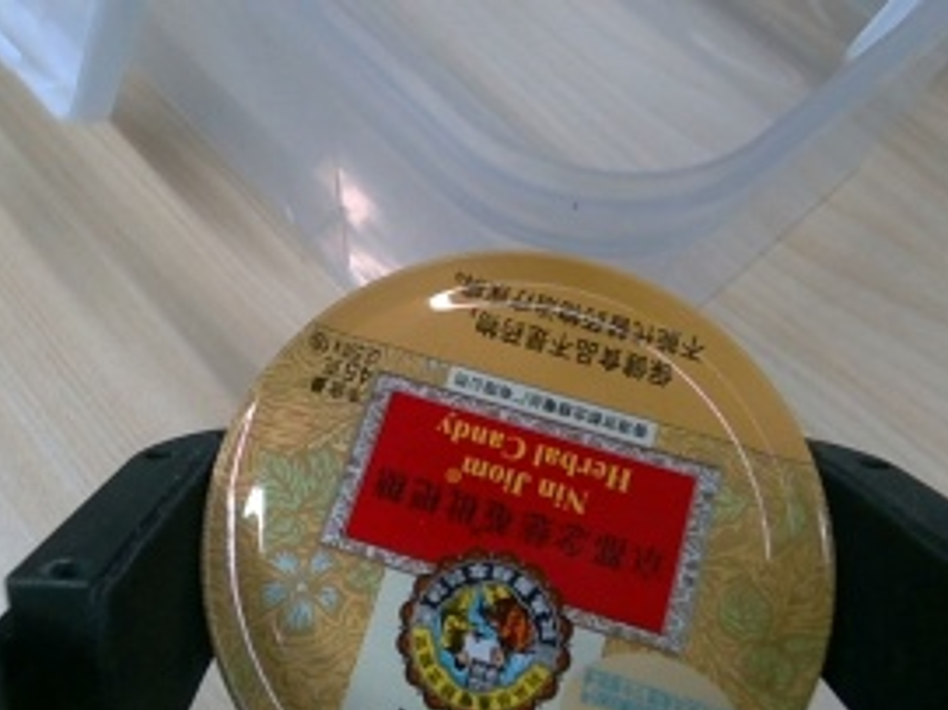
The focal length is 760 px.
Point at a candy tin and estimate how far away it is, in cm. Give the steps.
Location: (522, 568)
Edges: (208, 543), (827, 543)
Apparent size = 827 - 208 = 619 px
Physical size: about 6.4 cm
Distance = focal length * physical size / apparent size = 760 * 6.4 / 619 = 7.9 cm
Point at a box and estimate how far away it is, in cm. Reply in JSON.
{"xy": [631, 131], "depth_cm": 25.0}
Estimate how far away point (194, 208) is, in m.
0.234
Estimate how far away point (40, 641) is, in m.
0.064
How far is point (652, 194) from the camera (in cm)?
24.1
